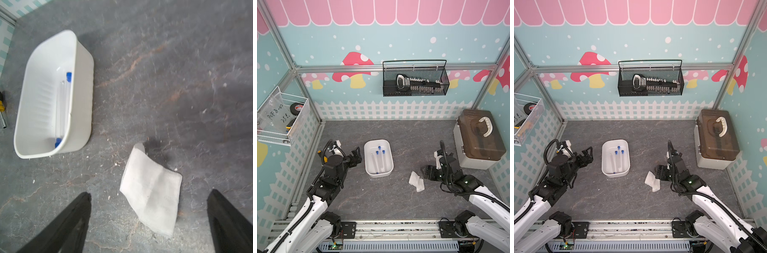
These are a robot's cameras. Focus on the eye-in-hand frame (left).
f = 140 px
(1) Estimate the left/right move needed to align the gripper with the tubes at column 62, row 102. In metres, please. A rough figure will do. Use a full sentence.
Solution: The TCP must translate sideways to align with the tubes at column 62, row 102, by 0.22 m to the left.
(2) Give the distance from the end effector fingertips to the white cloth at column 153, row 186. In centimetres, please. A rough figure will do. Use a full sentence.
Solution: The distance separating the white cloth at column 153, row 186 from the fingertips is 13 cm.
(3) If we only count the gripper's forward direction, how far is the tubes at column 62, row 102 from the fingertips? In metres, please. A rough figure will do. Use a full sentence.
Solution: The forward distance from the fingertips along the gripper's axis to the tubes at column 62, row 102 is 0.28 m.
